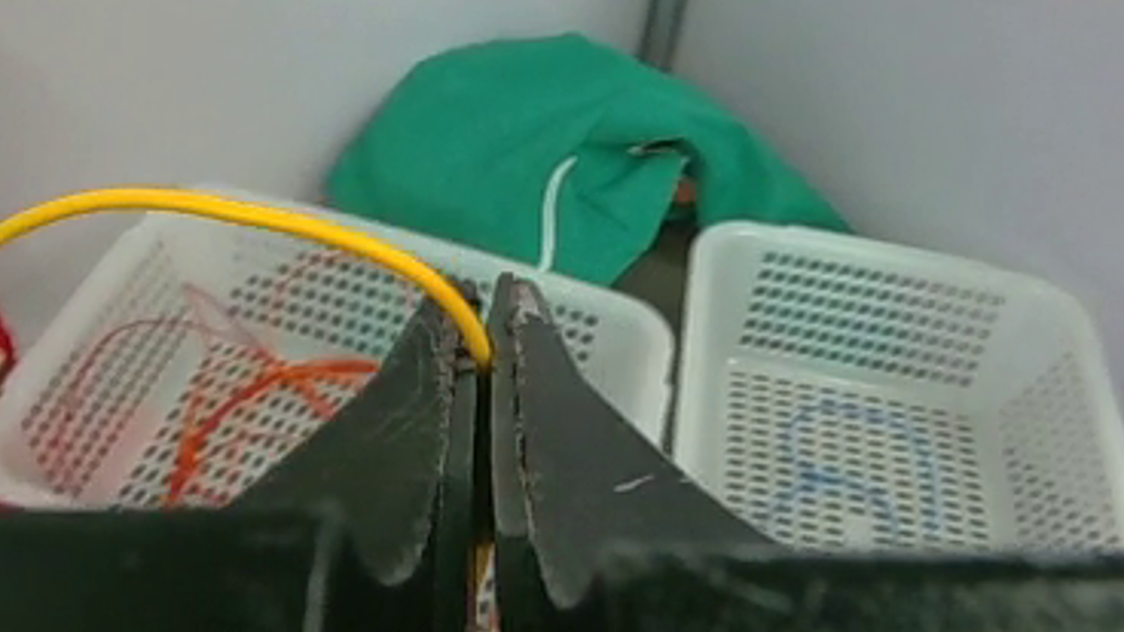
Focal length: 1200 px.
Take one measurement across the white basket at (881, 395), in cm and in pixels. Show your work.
Physical size ~ 27.2 cm
Edge pixels: (679, 384), (1110, 390)
Size in the image = sqrt((1110 - 679)**2 + (390 - 384)**2) = 431 px
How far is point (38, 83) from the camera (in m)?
0.73
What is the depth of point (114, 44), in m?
0.74
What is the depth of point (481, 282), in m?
0.77
